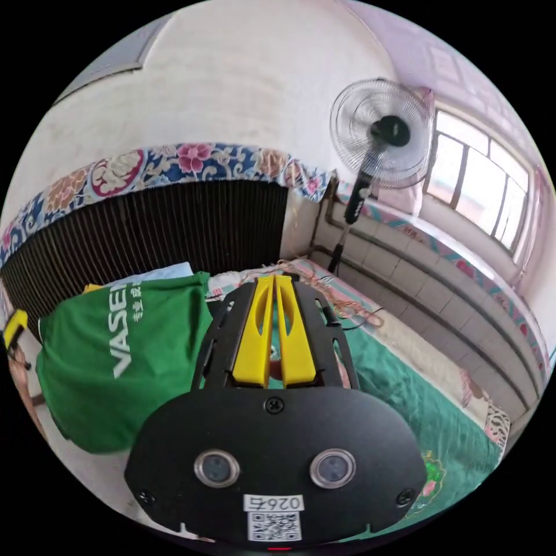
> What depth would a depth sensor at the camera report for point (187, 401) in centimetres? Tell me briefly.
Its depth is about 4.3cm.
> How far from the camera would you say point (292, 413) is in centimetres? Tell me briefly.
Roughly 4.2cm from the viewpoint.
> How far away does point (223, 413) sit from the point where this was shot in centimetres? Tell me briefly.
Looks like 4.1cm.
> Checking: how far is point (222, 396) from my camera right now in centimetres? Tell me briefly.
About 4.6cm from the camera.
> Point (252, 401) — depth in centimetres? Tell me briefly.
Depth: 4.6cm.
> Estimate the distance between the camera and point (202, 408). Measure in centimetres. Tell me briefly.
Depth: 4.2cm.
